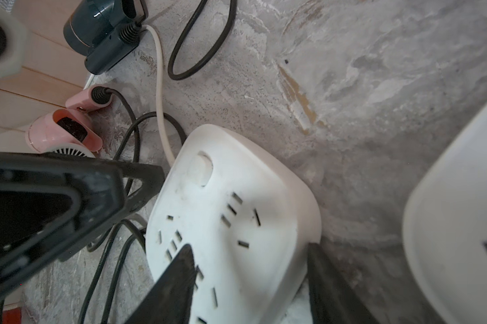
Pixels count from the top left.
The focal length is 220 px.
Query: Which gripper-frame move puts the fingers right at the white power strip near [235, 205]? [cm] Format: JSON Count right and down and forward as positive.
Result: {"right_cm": -0.9, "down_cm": -1.0, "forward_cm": 1.8}
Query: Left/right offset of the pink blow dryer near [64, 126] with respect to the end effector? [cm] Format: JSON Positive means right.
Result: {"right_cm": -25.3}
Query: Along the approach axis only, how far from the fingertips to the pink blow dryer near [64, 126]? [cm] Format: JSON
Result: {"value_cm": 20.4}
